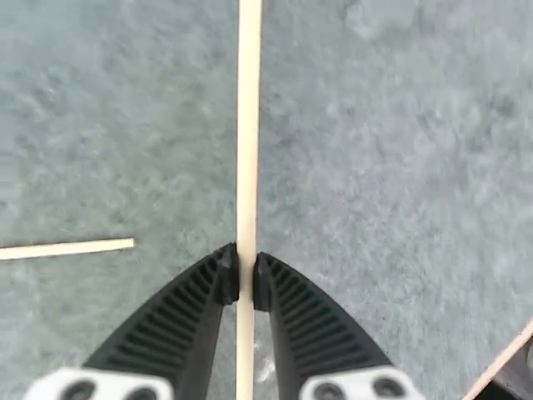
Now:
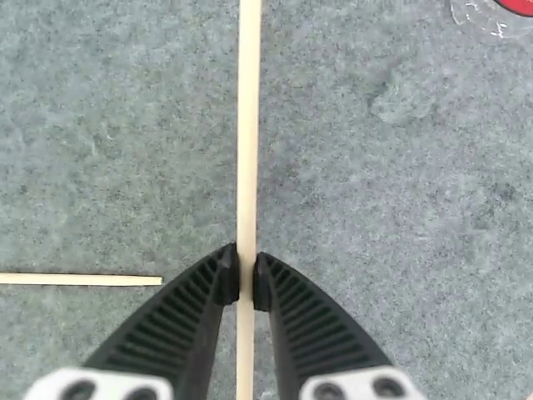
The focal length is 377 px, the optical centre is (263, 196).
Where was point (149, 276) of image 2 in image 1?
[121, 238]
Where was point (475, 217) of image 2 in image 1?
[471, 137]
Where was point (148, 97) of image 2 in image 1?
[88, 40]
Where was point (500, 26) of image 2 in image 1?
out of view
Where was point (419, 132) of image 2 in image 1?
[403, 47]
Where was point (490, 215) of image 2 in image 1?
[488, 133]
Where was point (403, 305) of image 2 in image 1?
[393, 240]
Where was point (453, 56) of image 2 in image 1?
out of view
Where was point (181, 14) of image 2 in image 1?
out of view
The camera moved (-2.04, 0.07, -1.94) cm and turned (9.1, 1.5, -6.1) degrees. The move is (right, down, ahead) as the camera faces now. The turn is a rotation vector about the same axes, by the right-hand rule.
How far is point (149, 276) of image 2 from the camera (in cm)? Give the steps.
In image 1: (121, 238)
Lens distortion: small
Without the rotation = (121, 238) rotated by (-9.1, -1.5, 6.1) degrees = (98, 284)
Disparity in x = 98 − 149 = -51 px
Pixels from centre = 98 − 263 = -165 px
Depth = (focal length × move right − pixels from centre × move ahead) / disparity = (377 × (-2.04) − (-165) × (-1.94)) / (-51) = (-769.08 − 320.1) / (-51) = -1089.18 / (-51) = 21.4 cm
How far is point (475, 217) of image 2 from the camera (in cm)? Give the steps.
In image 1: (471, 137)
Lens distortion: small
Without the rotation = (471, 137) rotated by (-9.1, -1.5, 6.1) degrees = (459, 219)
Disparity in x = 459 − 475 = -16 px
Pixels from centre = 459 − 263 = 196 px
Depth = (focal length × move right − pixels from centre × move ahead) / disparity = (377 × (-2.04) − 196 × (-1.94)) / (-16) = (-769.08 − (-380.24)) / (-16) = -388.84 / (-16) = 24.3 cm
